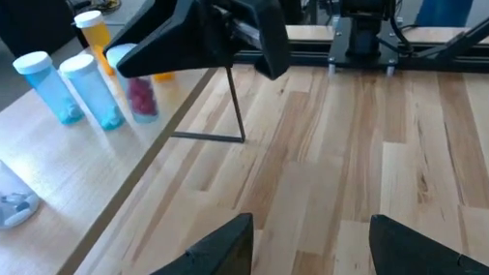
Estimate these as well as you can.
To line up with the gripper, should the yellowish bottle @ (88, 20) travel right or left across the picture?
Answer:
right
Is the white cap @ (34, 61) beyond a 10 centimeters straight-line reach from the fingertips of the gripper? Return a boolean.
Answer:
true
